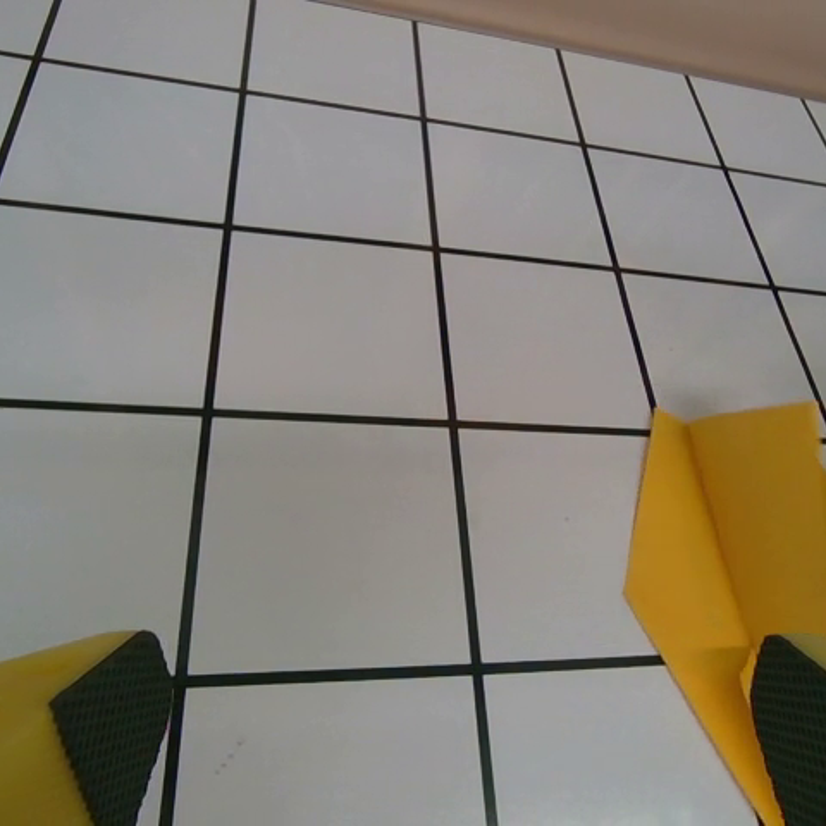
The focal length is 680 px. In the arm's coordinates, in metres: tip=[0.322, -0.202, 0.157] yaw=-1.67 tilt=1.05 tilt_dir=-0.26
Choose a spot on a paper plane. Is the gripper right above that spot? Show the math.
Paper plane: at (749, 523)
Where the gripper would land: (333, 765)
Gap right in the image ≈ 0.159 m
Gap up in the image ≈ 0.091 m
Image right, in the arm's axes = (cos(yaw), sin(yaw)) = (cos(-1.67), sin(-1.67)) = (-0.099, -0.995)
Image up, in the arm's axes = (-sin(yaw), cos(yaw)) = (0.995, -0.099)
Move = gap right · image right + gap up · image up = 0.159 · (-0.099, -0.995) + 0.091 · (0.995, -0.099) = (0.075, -0.167) m
Target = tip + move = (0.322, -0.202) + (0.075, -0.167) = (0.397, -0.369) m
Length of the move = √(0.075² + (-0.167)²) = 0.183 m
Lined up (within 0.02 m)? 0.183 ≥ 0.02, so no
